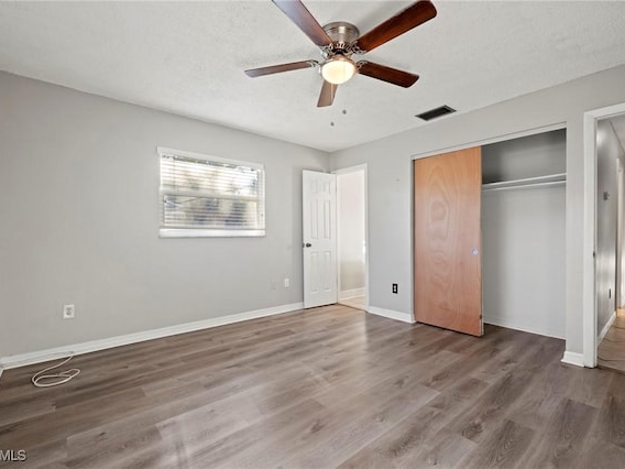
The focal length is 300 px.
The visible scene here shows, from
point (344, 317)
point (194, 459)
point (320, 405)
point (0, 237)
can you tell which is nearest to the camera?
point (194, 459)

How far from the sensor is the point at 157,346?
3108mm

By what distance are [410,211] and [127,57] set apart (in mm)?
3450

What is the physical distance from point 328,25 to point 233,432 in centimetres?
264

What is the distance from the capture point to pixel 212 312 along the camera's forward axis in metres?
3.80

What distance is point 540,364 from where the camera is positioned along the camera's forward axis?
9.00ft

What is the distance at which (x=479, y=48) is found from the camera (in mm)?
2338

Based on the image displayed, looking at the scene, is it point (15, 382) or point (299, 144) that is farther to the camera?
point (299, 144)

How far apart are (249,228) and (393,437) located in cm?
303

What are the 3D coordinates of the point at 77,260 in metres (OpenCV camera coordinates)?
(-2.30, 0.25, 2.88)

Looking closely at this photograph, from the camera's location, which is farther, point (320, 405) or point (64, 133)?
point (64, 133)

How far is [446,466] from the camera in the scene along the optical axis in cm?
153

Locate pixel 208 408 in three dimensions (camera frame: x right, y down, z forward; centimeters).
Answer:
(-70, 117, 200)

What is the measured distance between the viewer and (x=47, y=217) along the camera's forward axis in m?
2.74

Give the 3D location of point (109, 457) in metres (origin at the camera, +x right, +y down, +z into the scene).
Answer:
(-1.06, 1.16, 1.54)

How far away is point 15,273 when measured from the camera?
259 centimetres

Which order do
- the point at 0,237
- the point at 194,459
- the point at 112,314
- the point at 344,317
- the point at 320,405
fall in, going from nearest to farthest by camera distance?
the point at 194,459, the point at 320,405, the point at 0,237, the point at 112,314, the point at 344,317

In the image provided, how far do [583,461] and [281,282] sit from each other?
3.48m

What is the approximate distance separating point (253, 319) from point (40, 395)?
7.53 feet

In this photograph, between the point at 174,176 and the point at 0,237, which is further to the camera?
the point at 174,176

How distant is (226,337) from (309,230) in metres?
2.07

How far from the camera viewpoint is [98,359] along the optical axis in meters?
2.76

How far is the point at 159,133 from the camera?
3399 millimetres
